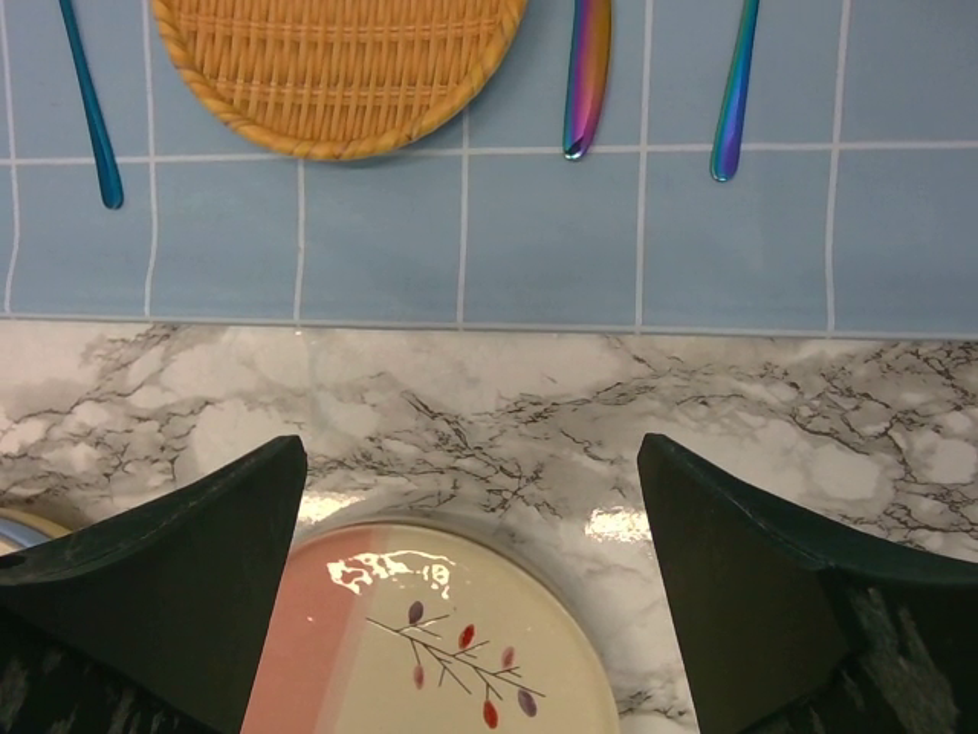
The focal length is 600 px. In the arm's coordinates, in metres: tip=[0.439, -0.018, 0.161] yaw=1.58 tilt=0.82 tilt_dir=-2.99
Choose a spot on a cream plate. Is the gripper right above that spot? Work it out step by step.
Cream plate: pixel (405, 627)
Going straight down, the gripper lands at: (525, 391)
Error right in the image: about -0.058 m
Error up in the image: about -0.116 m
Image right, in the arm's axes = (cos(yaw), sin(yaw)) = (cos(1.58), sin(1.58)) = (-0.009, 1.000)
Image up, in the arm's axes = (-sin(yaw), cos(yaw)) = (-1.000, -0.009)
Move = error right * image right + error up * image up = -0.058 * (-0.009, 1.000) + (-0.116) * (-1.000, -0.009) = (0.117, -0.057) m
New position = tip + move = (0.439, -0.018) + (0.117, -0.057) = (0.556, -0.075) m
Length of the move = sqrt(0.117^2 + (-0.057)^2) = 0.130 m
Lined up (within 0.02 m)? 0.130 >= 0.02, so no
